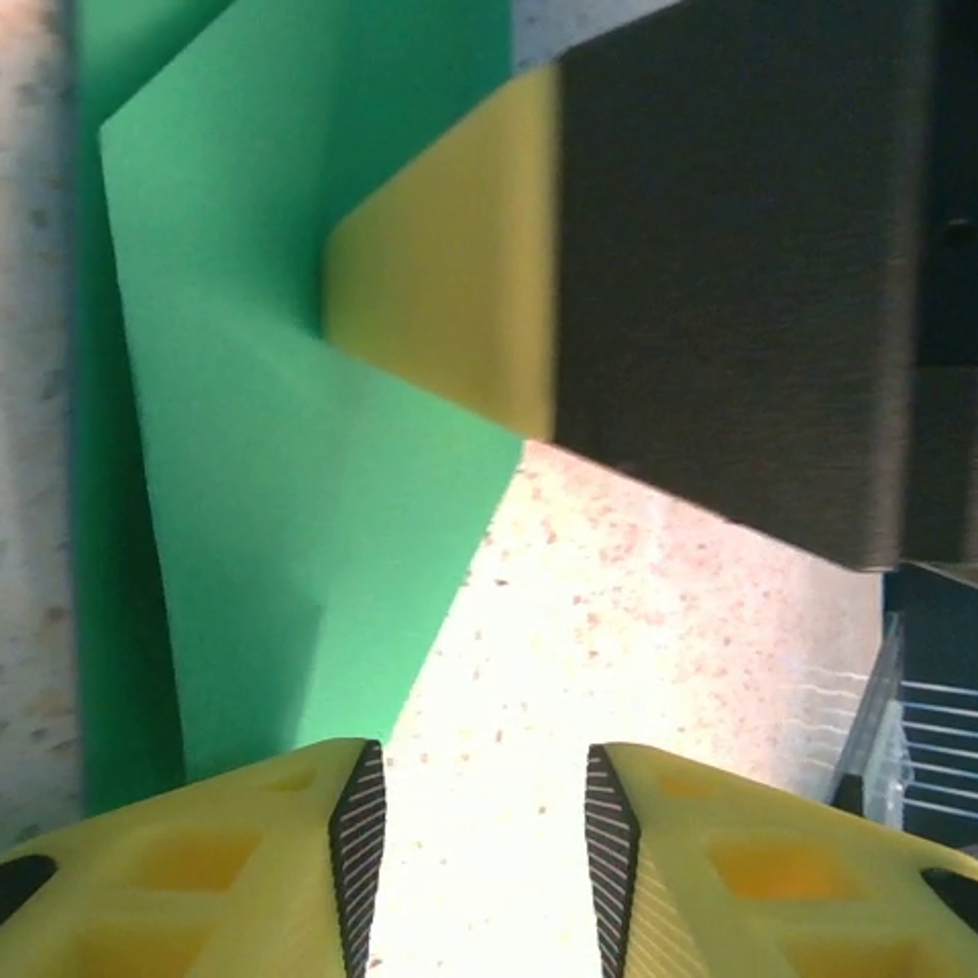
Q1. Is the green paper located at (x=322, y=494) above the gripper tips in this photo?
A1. Yes.

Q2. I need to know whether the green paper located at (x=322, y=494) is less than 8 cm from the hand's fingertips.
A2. Yes.

